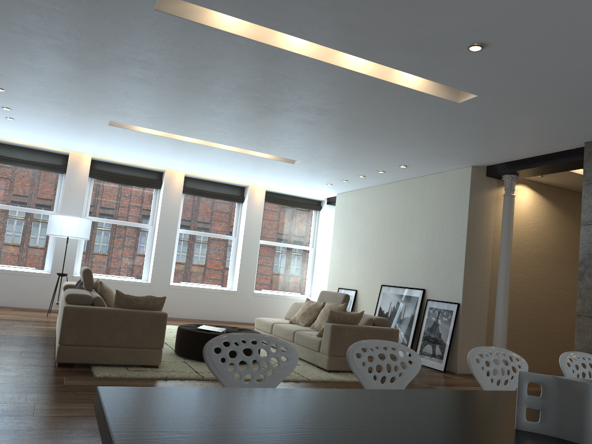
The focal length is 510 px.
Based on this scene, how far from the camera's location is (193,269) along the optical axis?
36.4 ft

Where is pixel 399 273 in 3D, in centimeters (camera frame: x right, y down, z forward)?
(176, 87, 874)

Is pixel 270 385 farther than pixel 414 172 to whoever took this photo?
No

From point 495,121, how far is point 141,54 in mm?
3694

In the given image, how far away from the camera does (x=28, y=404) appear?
363 cm

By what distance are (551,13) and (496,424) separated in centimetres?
292

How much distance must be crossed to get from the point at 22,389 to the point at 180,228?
23.4ft

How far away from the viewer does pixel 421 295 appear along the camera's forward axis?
26.5 feet

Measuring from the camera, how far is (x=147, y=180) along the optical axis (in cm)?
1065

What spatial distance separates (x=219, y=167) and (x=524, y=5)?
277 inches

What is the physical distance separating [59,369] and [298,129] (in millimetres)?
3884

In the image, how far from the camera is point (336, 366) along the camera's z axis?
6.14 metres

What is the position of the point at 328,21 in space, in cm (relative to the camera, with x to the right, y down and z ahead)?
(24, -148, 380)

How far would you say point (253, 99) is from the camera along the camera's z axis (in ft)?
18.7

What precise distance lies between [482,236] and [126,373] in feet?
17.2

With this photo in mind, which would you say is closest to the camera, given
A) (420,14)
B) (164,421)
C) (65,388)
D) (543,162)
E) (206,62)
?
(164,421)

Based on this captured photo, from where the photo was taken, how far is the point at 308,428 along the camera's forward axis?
1270 millimetres

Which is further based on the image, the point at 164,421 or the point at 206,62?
the point at 206,62

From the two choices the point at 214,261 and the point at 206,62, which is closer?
the point at 206,62

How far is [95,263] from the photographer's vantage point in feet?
33.6

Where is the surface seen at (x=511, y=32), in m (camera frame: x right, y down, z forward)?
(1.55, -1.36, 3.67)

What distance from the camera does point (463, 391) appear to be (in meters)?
1.99

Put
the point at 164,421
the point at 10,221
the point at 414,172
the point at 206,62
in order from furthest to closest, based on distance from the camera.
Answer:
the point at 10,221, the point at 414,172, the point at 206,62, the point at 164,421
